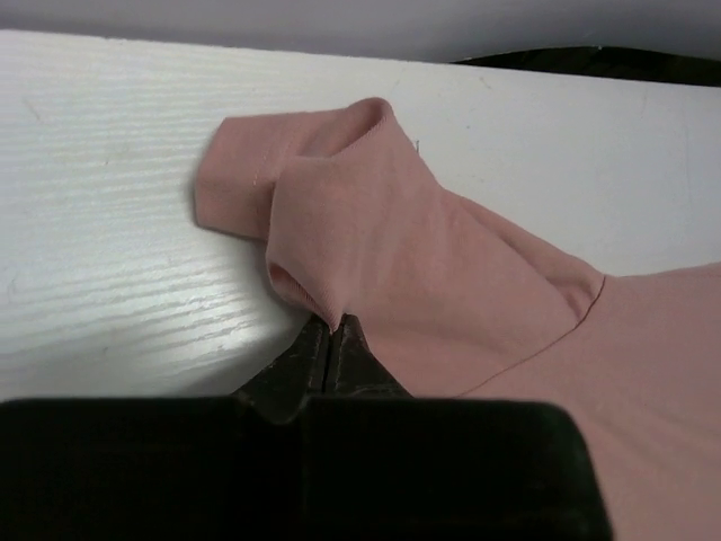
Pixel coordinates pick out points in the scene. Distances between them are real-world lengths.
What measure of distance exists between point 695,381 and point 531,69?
0.202m

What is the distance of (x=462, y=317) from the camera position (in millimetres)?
168

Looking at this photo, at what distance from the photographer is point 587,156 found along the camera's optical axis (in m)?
0.252

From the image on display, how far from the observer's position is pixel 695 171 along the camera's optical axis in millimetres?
309

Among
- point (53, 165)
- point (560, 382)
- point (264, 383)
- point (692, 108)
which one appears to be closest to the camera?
point (264, 383)

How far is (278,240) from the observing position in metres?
0.138

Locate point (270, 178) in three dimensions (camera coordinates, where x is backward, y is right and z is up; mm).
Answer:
(-144, -26, 31)

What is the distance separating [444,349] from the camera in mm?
171

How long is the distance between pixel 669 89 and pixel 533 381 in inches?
10.38

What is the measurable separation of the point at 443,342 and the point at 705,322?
17.7 cm

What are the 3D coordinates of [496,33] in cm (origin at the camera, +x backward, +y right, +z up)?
(-23.8, 7.9, 13.1)

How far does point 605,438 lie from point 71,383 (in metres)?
0.208

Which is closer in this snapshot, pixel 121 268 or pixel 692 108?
pixel 121 268

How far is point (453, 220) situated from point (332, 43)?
93 millimetres

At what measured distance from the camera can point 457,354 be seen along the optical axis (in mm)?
173

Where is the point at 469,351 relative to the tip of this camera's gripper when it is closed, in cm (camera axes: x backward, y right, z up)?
(-2.6, 5.2, -1.3)

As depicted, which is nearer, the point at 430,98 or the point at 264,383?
the point at 264,383

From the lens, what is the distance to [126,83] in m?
0.144

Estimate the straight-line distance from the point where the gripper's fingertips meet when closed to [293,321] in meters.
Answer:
0.016

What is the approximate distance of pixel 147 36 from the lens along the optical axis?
153 mm

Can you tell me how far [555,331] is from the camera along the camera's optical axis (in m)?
0.197

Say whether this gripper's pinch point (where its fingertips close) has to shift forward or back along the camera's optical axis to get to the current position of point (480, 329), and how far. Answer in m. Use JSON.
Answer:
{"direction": "forward", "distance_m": 0.024}

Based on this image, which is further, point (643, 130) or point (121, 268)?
point (643, 130)

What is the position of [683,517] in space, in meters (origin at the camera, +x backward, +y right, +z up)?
(-0.195, 0.148, -0.108)

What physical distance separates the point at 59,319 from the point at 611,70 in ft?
1.234

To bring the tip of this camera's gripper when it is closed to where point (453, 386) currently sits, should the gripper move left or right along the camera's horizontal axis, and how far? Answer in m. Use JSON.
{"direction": "right", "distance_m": 0.045}

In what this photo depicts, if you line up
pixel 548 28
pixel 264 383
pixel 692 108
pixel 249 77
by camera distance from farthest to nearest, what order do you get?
pixel 692 108 > pixel 548 28 > pixel 249 77 > pixel 264 383
